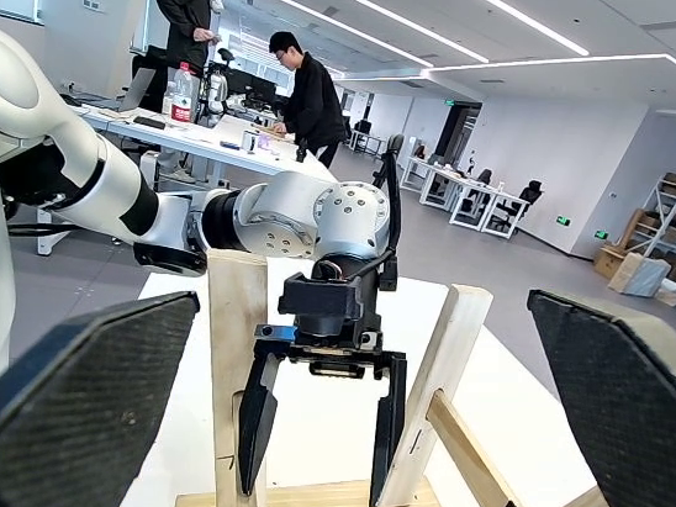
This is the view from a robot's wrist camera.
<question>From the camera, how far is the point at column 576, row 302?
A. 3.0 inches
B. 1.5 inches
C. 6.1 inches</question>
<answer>A</answer>
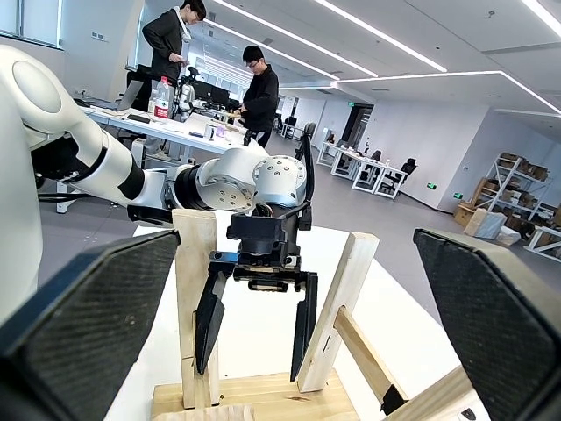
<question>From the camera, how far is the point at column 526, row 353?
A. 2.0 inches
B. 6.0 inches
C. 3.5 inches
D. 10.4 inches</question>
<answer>A</answer>
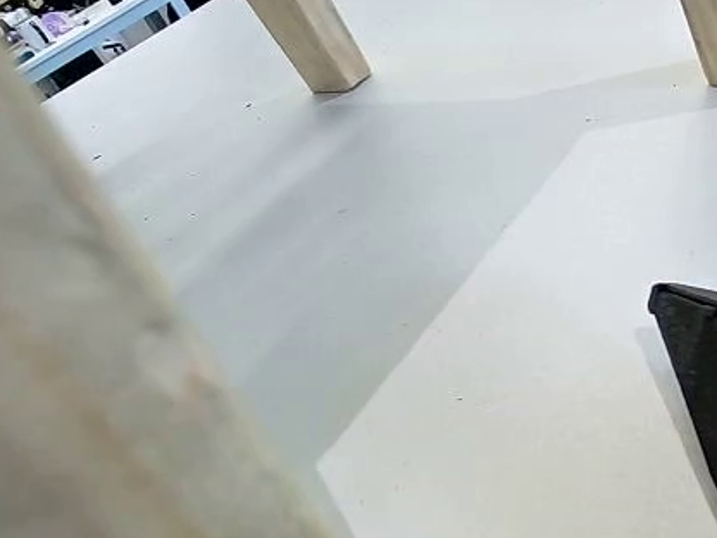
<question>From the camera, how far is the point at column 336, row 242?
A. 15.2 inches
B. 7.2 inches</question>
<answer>B</answer>
